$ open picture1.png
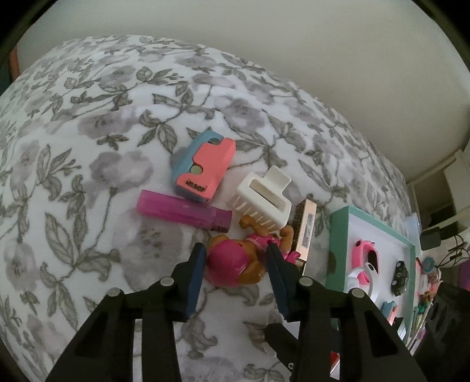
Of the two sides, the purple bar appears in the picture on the left.
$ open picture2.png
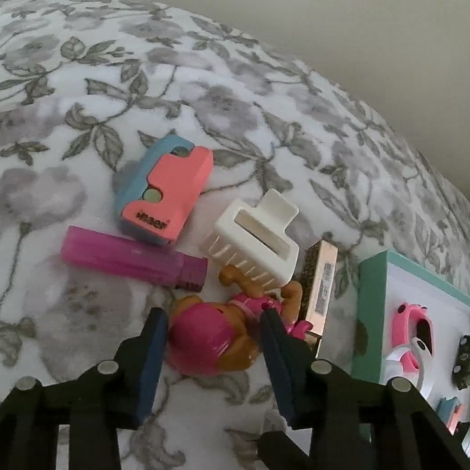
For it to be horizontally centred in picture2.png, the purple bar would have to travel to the right.
